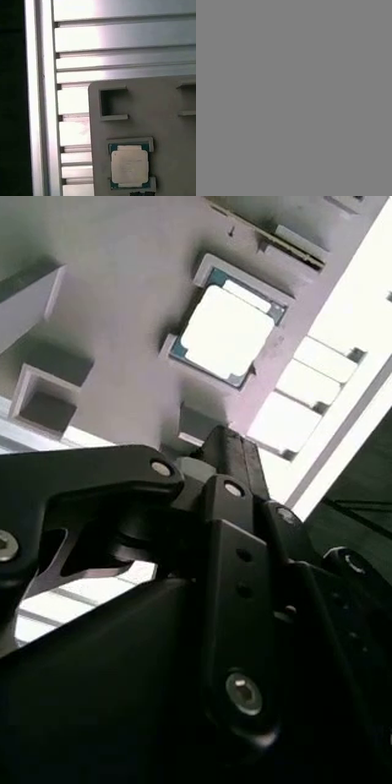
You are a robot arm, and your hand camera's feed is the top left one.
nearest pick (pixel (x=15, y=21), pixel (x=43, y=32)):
pixel (x=43, y=32)
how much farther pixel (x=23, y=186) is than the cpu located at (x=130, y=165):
882 millimeters
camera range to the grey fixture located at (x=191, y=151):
303 millimeters
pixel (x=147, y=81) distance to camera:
315 millimeters
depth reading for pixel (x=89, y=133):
325 millimeters
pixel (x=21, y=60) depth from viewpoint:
1204 millimeters
